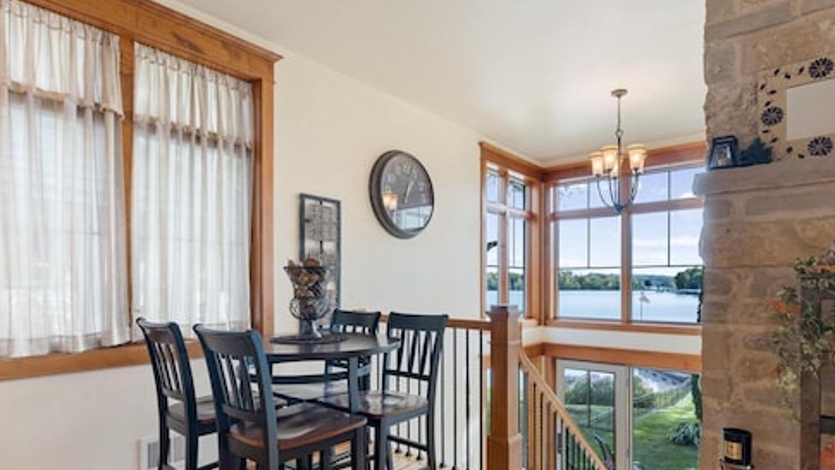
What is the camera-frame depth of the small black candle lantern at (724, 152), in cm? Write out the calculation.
Edge pixels: (722, 136), (722, 168)
Physical size across the line of sight ≈ 13.0 cm
Apparent size = 168 - 136 = 32 px
Focal length ≈ 490 px
Distance from the camera = focal length × physical size / apparent size = 490 × 13.0 / 32 = 199.1 cm
